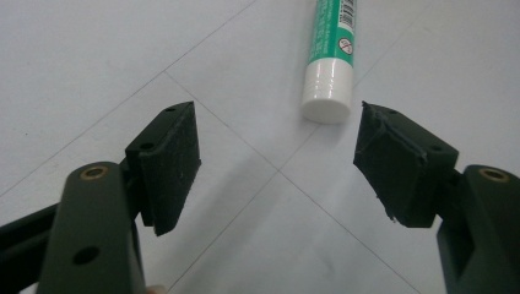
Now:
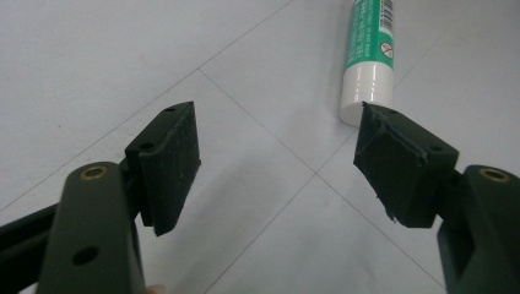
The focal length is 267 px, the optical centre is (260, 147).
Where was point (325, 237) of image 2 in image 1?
[287, 232]
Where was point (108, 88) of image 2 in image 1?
[75, 94]
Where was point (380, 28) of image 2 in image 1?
[339, 24]
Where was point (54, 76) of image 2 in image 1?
[21, 84]
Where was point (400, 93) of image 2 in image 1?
[364, 87]
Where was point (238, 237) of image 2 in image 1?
[202, 235]
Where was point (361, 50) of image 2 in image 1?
[320, 47]
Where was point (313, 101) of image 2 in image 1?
[277, 98]
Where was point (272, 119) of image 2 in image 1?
[237, 118]
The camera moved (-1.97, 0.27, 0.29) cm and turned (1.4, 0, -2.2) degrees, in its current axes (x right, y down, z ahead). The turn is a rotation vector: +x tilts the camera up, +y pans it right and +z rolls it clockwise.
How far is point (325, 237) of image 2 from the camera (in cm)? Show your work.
In image 1: (287, 232)
Lens distortion: small
With the camera's turn undone = (287, 232) rotated by (-1.4, 0, 2.2) degrees = (284, 240)
Disparity in x = 284 - 325 = -41 px
Pixels from centre = 284 - 260 = 24 px
Depth = (focal length × move right - pixels from centre × move ahead) / disparity = (267 × (-1.97) - 24 × 0.29) / (-41) = (-525.99 - 6.96) / (-41) = -532.95 / (-41) = 13.0 cm
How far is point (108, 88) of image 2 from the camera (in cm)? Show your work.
In image 1: (75, 94)
Lens distortion: small
With the camera's turn undone = (75, 94) rotated by (-1.4, 0, 2.2) degrees = (78, 94)
Disparity in x = 78 - 108 = -30 px
Pixels from centre = 78 - 260 = -182 px
Depth = (focal length × move right - pixels from centre × move ahead) / disparity = (267 × (-1.97) - (-182) × 0.29) / (-30) = (-525.99 - (-52.78)) / (-30) = -473.21 / (-30) = 15.8 cm
